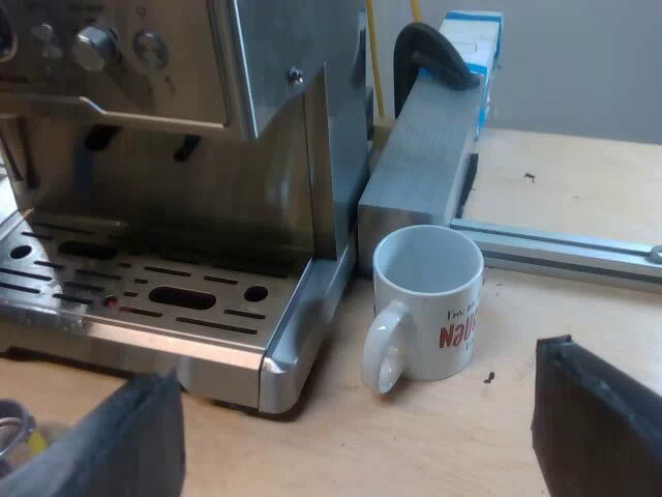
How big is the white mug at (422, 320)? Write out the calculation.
Physical size ≈ 12.1 cm
Edges: (416, 379), (432, 226)
Size in the image = √((432 − 416)² + (379 − 226)²) = 154 px
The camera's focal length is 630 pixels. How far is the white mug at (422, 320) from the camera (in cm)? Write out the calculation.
Depth = focal length × physical size ÷ size in the image = 630 × 12.1 ÷ 154 = 49.5 cm
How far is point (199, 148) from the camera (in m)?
0.50
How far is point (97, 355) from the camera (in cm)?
49.1
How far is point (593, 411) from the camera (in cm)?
9.0
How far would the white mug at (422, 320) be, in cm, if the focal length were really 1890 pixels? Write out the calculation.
Depth = focal length × physical size ÷ size in the image = 1890 × 12.1 ÷ 154 = 148.5 cm
